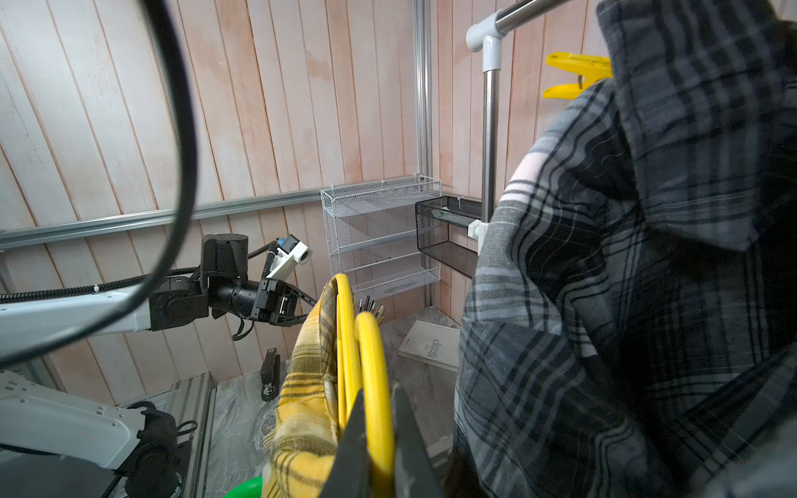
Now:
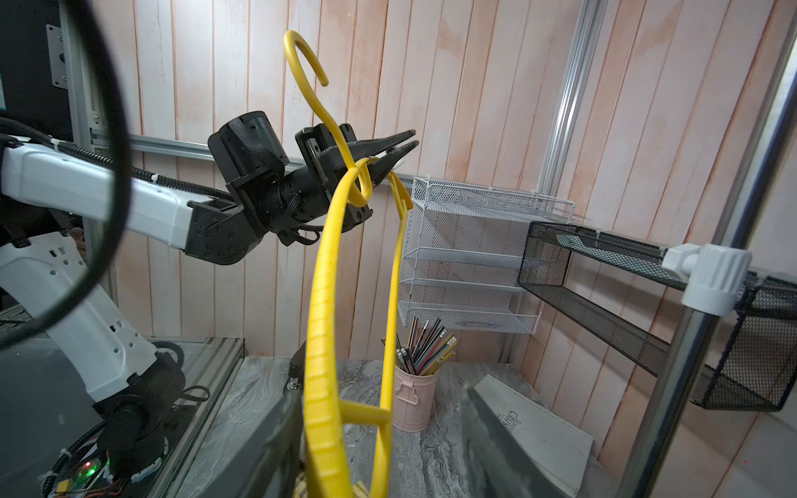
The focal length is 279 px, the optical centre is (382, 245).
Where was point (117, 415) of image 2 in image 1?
[142, 464]
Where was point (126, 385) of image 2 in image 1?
[138, 440]
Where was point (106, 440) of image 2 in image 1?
[134, 485]
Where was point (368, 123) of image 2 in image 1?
[268, 154]
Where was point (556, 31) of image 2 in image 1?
[400, 44]
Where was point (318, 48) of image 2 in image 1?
[200, 99]
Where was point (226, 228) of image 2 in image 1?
[188, 298]
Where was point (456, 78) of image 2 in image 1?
[332, 98]
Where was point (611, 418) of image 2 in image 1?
hidden
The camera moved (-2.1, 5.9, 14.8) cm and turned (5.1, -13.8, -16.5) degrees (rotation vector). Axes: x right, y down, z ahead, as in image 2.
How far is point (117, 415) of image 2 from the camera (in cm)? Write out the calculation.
Match in image 1: (142, 464)
Lens distortion: small, but non-square pixels can throw off triangulation
Estimated depth ≈ 34.0 cm
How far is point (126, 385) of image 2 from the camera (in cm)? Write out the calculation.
Match in image 1: (138, 440)
Lens distortion: small, but non-square pixels can throw off triangulation
Estimated depth ≈ 33.7 cm
